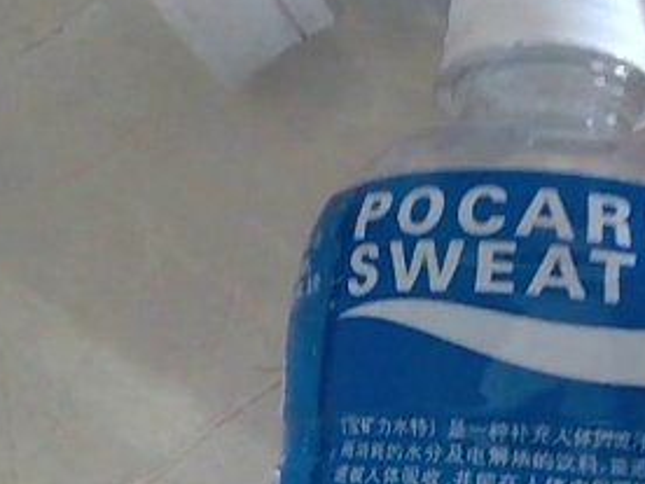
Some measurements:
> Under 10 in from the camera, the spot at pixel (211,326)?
yes
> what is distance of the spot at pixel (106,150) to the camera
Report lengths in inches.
7.0 in
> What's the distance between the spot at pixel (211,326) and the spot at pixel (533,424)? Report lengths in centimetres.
8.6 cm
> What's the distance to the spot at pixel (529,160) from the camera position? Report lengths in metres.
0.100 m
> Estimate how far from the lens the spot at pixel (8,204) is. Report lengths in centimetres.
17.8 cm
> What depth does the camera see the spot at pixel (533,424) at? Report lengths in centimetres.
8.9 cm
